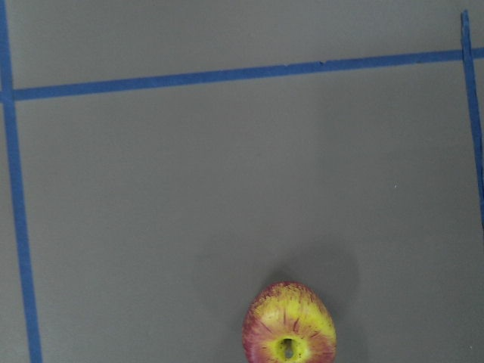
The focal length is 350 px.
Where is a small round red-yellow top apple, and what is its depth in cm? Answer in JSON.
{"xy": [288, 323], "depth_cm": 24.4}
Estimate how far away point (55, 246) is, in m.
0.295
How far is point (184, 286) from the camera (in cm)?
30.1
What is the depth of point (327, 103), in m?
0.309
